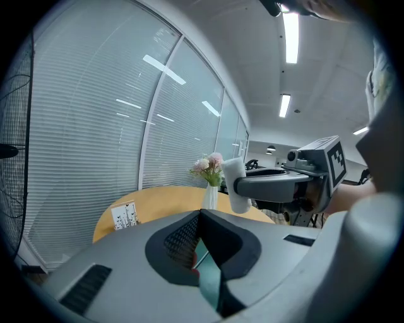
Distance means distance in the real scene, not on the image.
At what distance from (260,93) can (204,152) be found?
9.540ft

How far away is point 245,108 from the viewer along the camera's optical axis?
2.79 metres

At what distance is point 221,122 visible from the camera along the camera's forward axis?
1586 millimetres

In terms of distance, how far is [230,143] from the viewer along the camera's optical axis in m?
2.15

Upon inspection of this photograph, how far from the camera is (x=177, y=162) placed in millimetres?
945

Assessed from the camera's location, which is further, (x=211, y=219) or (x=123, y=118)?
(x=123, y=118)

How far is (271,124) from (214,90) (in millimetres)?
3815

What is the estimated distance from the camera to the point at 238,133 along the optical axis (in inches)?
100.25

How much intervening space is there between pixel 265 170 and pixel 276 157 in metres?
5.45

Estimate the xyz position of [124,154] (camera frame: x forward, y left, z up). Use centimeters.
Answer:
(52.9, 52.1, 4.8)

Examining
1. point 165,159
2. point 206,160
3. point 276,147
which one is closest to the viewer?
point 206,160

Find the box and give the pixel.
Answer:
[208,278]

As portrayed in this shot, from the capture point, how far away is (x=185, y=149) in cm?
100.5

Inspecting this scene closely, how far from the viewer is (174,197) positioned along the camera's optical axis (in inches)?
26.41

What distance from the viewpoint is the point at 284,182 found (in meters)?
0.09

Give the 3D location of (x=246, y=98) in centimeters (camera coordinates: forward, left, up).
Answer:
(274.5, -151.1, 217.5)

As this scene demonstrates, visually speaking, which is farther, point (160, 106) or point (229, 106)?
point (229, 106)

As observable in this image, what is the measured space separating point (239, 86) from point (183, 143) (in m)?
2.52

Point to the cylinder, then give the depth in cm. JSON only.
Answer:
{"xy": [235, 184], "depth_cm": 11.6}
